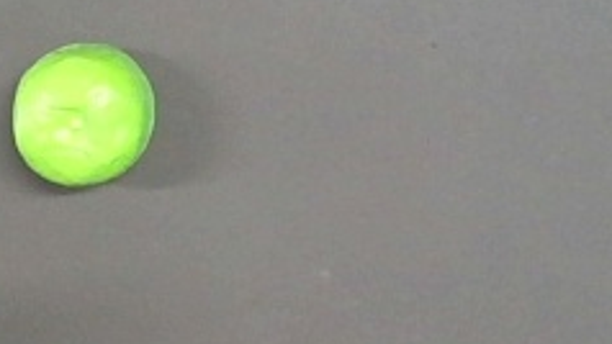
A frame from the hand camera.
### If we cropped this photo down to only its left half, would the apple still be in it?
yes

### The apple would fall on which page of a book spread, left or right, if the image is printed mirrored?
right

